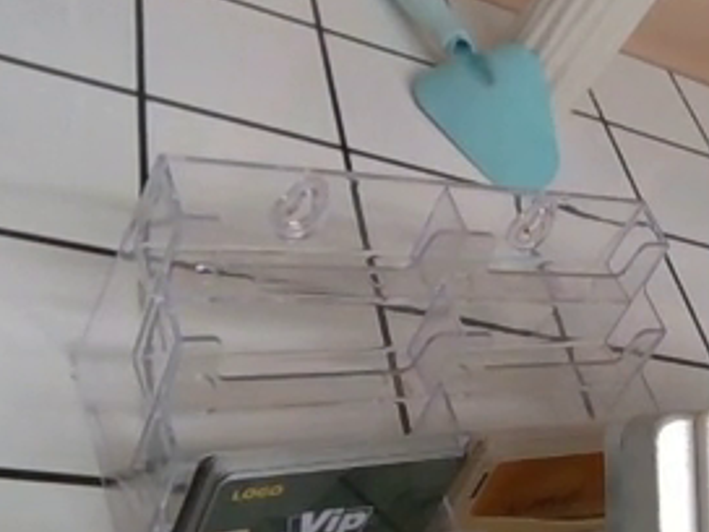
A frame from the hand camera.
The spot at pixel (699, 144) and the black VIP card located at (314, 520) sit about 0.491 m from each other.
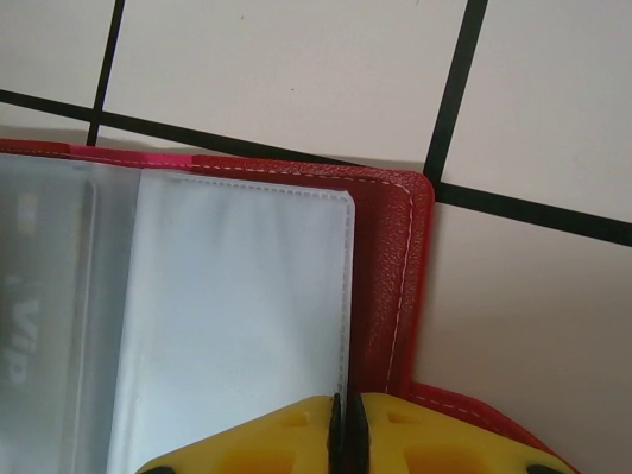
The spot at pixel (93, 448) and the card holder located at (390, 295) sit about 0.089 m from each other.
